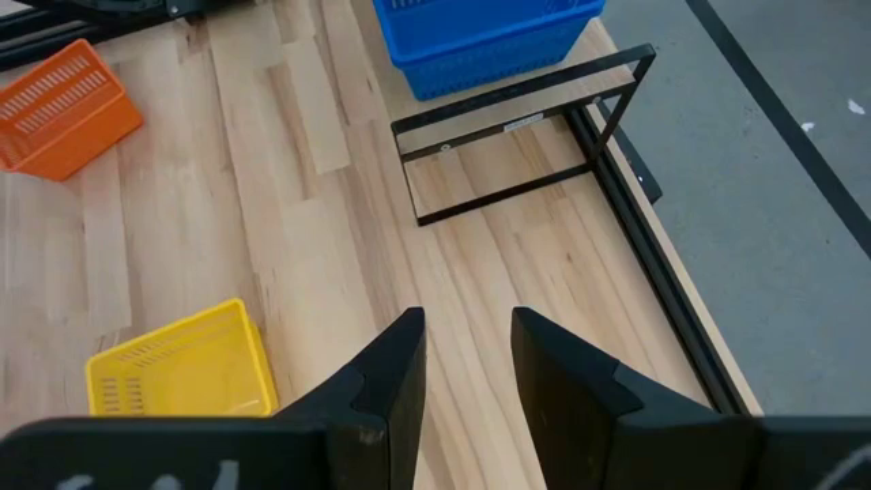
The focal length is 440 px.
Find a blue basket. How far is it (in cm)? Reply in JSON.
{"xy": [464, 42], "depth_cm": 30.3}
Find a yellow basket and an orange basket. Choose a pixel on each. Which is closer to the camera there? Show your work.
Yellow basket: pixel (188, 369), depth ≈ 45.0 cm
Orange basket: pixel (68, 110), depth ≈ 56.5 cm
Comparison: 45.0 < 56.5
Closer to the camera: yellow basket
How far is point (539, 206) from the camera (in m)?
0.48
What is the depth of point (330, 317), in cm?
45.9
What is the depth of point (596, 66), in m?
0.32
